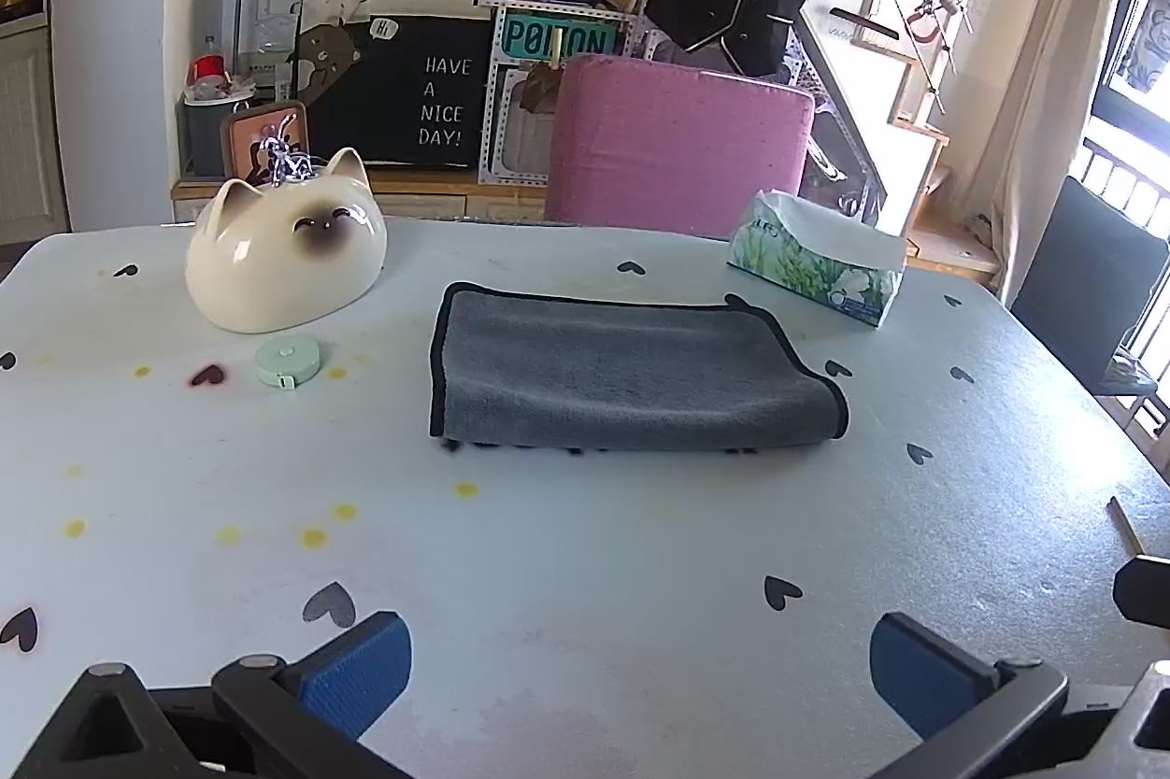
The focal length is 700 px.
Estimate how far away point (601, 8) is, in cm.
172.0
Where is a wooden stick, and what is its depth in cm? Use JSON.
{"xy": [1117, 510], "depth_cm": 52.8}
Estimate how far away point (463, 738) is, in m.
0.290
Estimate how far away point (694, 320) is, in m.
0.584
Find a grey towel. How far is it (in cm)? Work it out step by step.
Pixel: (525, 367)
Opposite edges: (432, 362), (829, 380)
Size in pixels = √((829 − 432)² + (380 − 362)²) = 397 px
Physical size ≈ 28.8 cm
Distance = focal length × physical size / size in pixels = 700 × 28.8 / 397 = 50.8 cm
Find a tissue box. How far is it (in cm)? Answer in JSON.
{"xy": [794, 245], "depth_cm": 64.5}
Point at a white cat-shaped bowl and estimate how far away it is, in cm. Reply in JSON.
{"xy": [270, 257], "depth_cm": 44.3}
